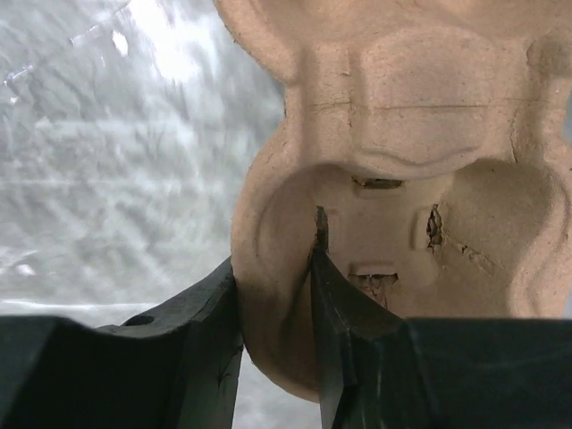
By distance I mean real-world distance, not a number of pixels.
As the crow flies, point 186,361 to point 435,130 is 73 mm.
The camera sees point 482,275 at a depth of 116 mm.
Out of point 143,123 and point 343,284, the one further from the camera is point 143,123.
